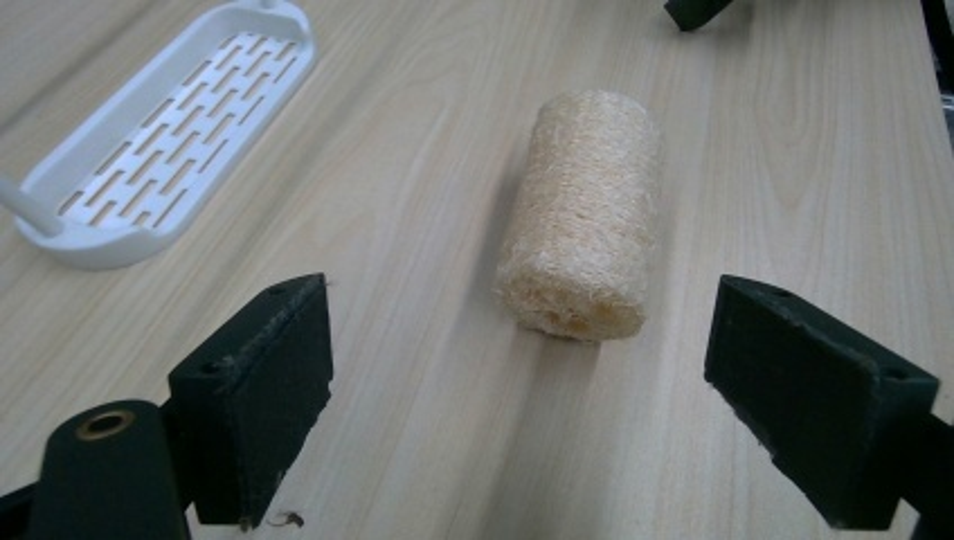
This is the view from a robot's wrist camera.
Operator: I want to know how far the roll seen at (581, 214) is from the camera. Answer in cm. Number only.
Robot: 14.4
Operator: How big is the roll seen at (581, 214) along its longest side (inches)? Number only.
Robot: 3.4
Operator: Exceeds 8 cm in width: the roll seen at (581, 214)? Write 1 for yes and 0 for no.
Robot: 0
